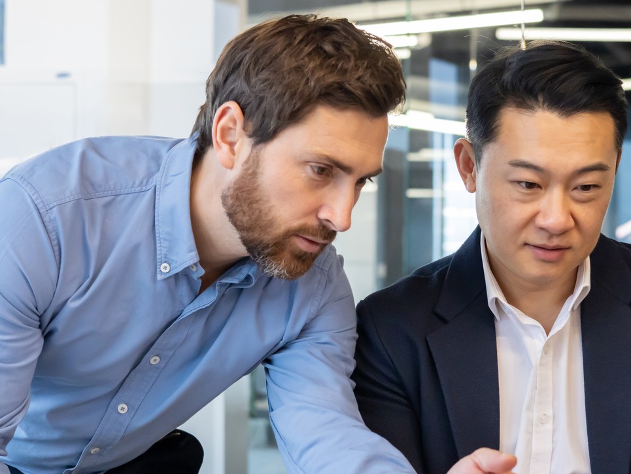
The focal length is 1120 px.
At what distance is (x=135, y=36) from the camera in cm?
369

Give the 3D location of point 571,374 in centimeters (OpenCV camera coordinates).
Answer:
(42, 22, 181)

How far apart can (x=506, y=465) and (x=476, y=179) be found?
0.73 metres

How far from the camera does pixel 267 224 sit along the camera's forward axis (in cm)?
159

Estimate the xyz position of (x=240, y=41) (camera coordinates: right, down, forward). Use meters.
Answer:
(-0.11, -0.30, 1.75)

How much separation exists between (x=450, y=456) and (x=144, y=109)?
2.22 meters

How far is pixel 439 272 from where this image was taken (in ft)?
6.27

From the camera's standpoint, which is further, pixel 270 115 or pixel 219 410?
pixel 219 410

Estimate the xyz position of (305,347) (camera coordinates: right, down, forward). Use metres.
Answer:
(-0.02, 0.17, 1.69)

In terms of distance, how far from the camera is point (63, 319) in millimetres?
1627

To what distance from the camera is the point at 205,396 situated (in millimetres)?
1770

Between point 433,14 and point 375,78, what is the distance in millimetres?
2409

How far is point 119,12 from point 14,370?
236 cm

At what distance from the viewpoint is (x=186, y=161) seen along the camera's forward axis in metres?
1.70

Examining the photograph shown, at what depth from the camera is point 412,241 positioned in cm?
389

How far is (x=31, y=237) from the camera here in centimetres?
157

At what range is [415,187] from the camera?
12.7ft

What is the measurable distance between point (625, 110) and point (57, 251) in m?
0.91

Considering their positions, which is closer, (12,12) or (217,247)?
(217,247)

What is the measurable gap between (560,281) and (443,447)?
1.13 ft

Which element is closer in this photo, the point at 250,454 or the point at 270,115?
the point at 270,115
